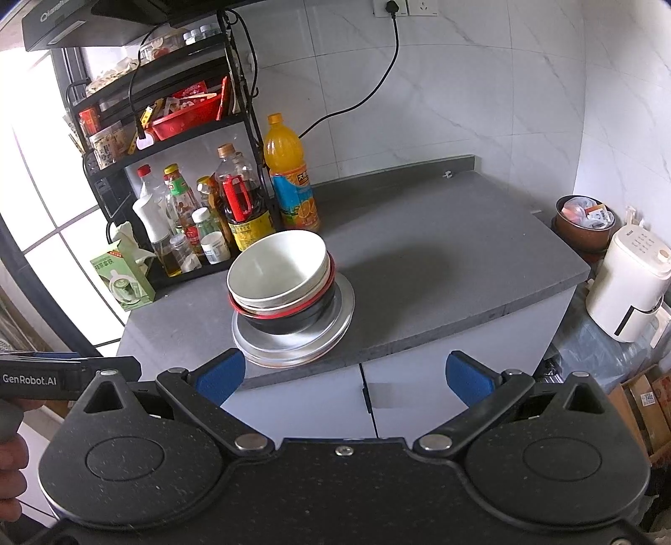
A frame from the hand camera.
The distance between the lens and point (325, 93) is 27.3 inches.
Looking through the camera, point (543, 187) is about 39.3 inches away.
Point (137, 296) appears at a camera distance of 25.2 inches.
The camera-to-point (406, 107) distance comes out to 29.5 inches.
